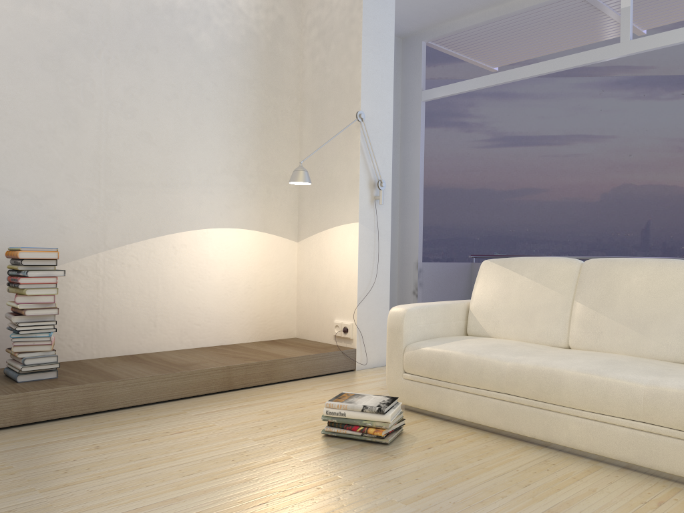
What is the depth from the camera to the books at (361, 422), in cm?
281.6
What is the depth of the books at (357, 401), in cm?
281.8
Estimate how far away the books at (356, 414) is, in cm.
281.6
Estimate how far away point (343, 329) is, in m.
4.411
